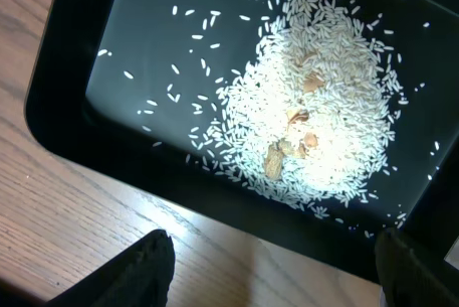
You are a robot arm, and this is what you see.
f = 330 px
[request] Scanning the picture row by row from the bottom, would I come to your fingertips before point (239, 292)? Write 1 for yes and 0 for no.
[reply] 0.
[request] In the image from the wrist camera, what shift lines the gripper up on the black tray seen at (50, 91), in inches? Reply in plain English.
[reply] 5.3 inches to the left and 0.3 inches up, then it's aligned.
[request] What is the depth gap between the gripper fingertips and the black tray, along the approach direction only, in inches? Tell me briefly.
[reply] Close to 4.6 inches.
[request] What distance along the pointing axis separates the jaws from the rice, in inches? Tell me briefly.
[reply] Looks like 5.3 inches.
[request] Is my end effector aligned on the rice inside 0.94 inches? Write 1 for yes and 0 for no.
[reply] 0
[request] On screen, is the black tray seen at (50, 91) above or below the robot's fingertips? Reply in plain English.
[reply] The black tray seen at (50, 91) appears above the robot's fingertips in the picture.
